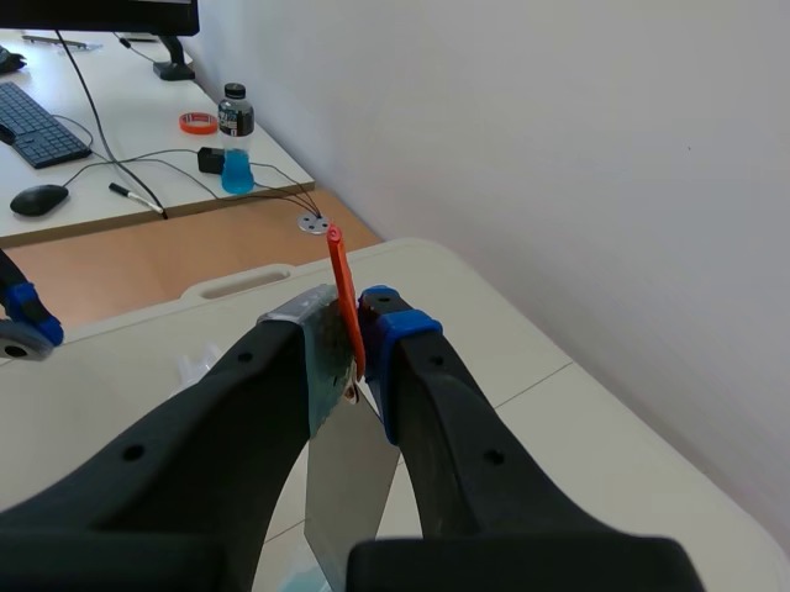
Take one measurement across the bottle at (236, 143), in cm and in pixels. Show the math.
Actual size ≈ 22.7 cm
Edges: (236, 84), (236, 194)
Apparent size = 194 - 84 = 110 px
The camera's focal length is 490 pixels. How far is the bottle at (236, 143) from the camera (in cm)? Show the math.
Distance = focal length · actual size / apparent size = 490 · 22.7 / 110 = 101.1 cm
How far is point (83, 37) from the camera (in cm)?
152.1
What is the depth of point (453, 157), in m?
0.806
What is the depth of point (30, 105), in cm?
111.8
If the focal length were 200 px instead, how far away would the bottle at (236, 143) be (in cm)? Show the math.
Distance = focal length · actual size / apparent size = 200 · 22.7 / 110 = 41.3 cm
